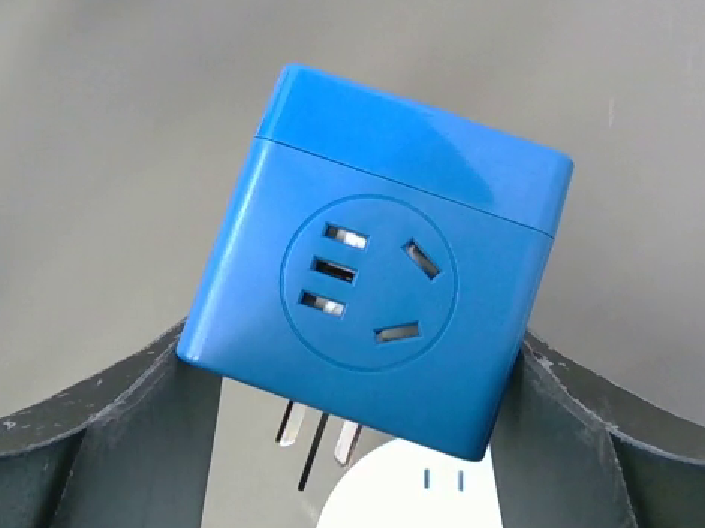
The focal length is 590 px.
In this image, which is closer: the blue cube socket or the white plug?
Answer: The blue cube socket, by the look of it.
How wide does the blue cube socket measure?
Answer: Probably around 0.056 meters.
